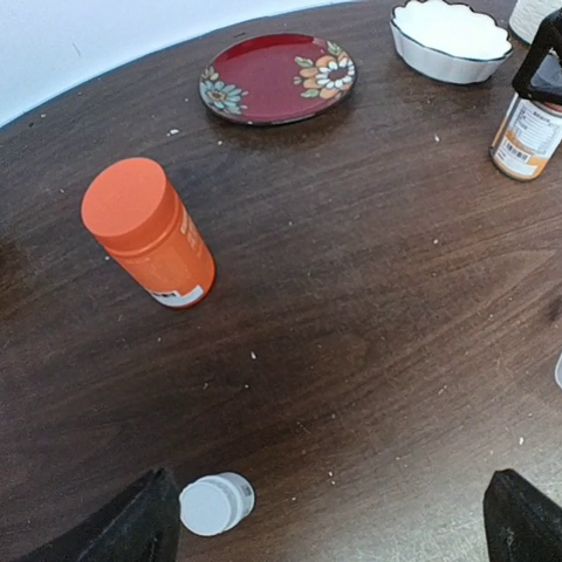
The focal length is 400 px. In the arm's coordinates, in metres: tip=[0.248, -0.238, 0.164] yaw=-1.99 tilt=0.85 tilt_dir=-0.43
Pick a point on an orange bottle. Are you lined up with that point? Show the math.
Orange bottle: pixel (135, 213)
Spot straight below the gripper: (328, 477)
Gap right in the picture ≈ -0.101 m
Gap up in the picture ≈ 0.120 m
Picture right, in the arm's axes = (cos(yaw), sin(yaw)) = (cos(-1.99), sin(-1.99)) = (-0.407, -0.913)
Picture up, in the arm's axes = (-sin(yaw), cos(yaw)) = (0.913, -0.407)
Move = gap right * picture right + gap up * picture up = -0.101 * (-0.407, -0.913) + 0.120 * (0.913, -0.407) = (0.151, 0.043) m
Target = tip + move = (0.248, -0.238) + (0.151, 0.043) = (0.399, -0.195) m
Distance to move = sqrt(0.151^2 + 0.043^2) = 0.157 m
Lined up (within 0.02 m)? 0.157 >= 0.02, so no
